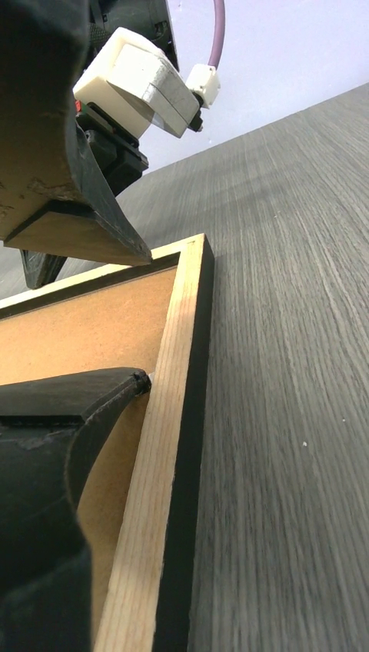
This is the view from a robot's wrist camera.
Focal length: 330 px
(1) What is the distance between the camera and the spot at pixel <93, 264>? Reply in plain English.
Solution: Depth: 0.306 m.
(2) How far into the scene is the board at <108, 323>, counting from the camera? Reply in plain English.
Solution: The camera is 0.197 m from the board at <108, 323>.
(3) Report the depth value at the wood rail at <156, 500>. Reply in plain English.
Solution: About 0.097 m from the camera.
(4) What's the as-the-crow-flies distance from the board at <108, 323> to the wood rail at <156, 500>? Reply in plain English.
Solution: I get 0.118 m.
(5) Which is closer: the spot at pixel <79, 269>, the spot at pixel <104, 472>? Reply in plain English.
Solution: The spot at pixel <104, 472>, by the look of it.
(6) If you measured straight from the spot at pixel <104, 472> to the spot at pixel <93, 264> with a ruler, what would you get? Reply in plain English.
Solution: approx 0.219 m
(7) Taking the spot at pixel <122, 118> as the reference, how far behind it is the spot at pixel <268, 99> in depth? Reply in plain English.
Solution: 0.261 m.
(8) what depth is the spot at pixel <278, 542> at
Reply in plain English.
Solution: The depth is 0.092 m.
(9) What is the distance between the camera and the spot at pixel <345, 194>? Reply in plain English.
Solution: The camera is 0.222 m from the spot at pixel <345, 194>.
